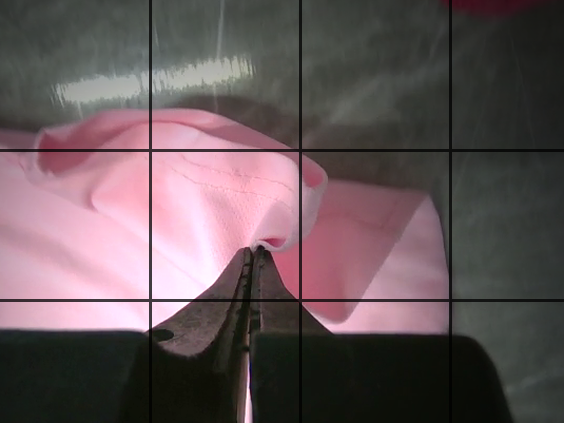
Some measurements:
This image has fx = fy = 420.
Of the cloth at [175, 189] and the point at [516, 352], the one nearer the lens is the cloth at [175, 189].
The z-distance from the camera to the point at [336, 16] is 182 millimetres.
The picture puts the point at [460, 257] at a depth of 213 millimetres.
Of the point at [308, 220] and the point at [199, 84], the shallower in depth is the point at [308, 220].
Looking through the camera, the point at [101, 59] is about 203 millimetres away.
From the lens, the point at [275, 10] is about 185 millimetres away.
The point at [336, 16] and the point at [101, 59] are 117 millimetres apart.
